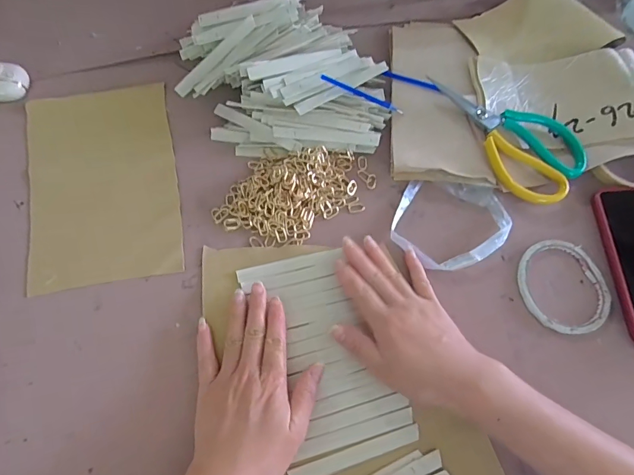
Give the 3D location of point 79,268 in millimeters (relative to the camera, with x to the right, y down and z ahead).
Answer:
(-233, 30, 395)

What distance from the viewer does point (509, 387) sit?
31.5 cm

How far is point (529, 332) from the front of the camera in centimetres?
38.2

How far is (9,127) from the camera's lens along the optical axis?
0.449 m

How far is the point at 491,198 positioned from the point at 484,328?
141 millimetres

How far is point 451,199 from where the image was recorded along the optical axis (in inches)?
16.96

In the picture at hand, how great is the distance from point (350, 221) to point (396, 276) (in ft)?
0.258

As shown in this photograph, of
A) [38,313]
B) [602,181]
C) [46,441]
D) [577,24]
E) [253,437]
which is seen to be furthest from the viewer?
[577,24]

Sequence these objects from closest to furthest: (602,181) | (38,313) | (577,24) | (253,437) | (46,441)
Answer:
(253,437) → (46,441) → (38,313) → (602,181) → (577,24)

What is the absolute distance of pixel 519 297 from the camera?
396 mm

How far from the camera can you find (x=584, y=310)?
39.1cm

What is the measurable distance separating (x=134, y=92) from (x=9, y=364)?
0.315 meters

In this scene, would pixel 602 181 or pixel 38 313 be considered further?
pixel 602 181

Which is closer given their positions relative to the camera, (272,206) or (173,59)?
(272,206)

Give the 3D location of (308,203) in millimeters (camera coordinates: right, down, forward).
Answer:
(-9, -36, 417)

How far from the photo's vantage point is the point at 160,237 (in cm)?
40.8

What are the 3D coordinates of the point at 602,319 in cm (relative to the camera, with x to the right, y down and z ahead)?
(27.4, 7.9, 38.5)

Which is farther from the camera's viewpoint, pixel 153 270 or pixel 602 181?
pixel 602 181

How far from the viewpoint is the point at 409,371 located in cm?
32.4

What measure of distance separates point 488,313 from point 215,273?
269mm

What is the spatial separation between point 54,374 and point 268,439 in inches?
8.06

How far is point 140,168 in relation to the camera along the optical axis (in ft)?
1.440

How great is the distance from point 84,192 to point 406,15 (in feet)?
1.484
